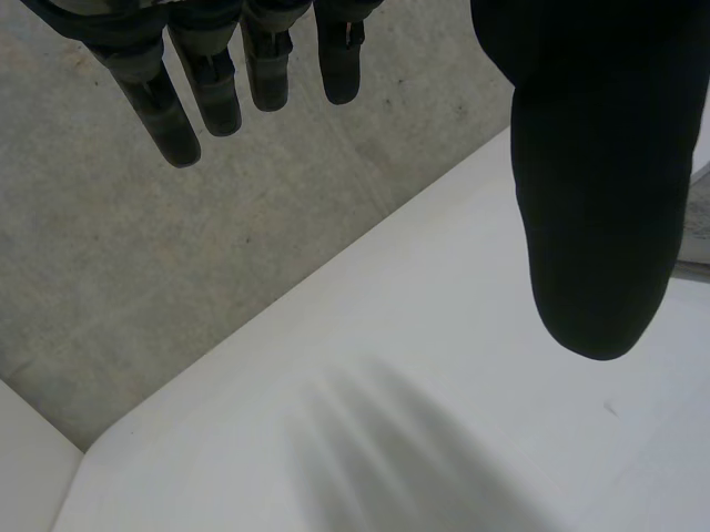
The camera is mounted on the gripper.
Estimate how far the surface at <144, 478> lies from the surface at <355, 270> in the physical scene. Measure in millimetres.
Just about 342 millimeters.
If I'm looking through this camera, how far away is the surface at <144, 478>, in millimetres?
Its depth is about 443 millimeters.
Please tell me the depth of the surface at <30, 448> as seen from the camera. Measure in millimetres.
The surface at <30, 448> sits about 512 millimeters away.
